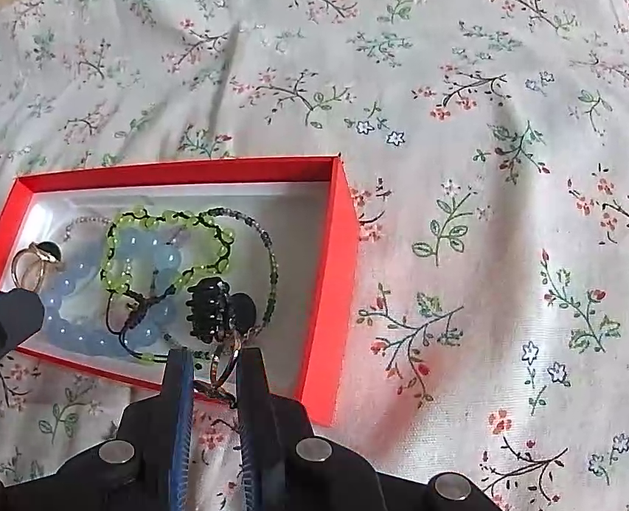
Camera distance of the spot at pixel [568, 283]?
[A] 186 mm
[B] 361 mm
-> A
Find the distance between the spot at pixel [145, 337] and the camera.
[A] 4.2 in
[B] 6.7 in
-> B
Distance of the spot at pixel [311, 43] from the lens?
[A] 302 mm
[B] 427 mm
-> A
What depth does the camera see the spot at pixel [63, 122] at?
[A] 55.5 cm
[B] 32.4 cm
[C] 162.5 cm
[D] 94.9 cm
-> B
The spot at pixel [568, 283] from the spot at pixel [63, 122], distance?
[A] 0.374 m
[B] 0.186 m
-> A
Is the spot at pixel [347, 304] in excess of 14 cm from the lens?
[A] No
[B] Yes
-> B
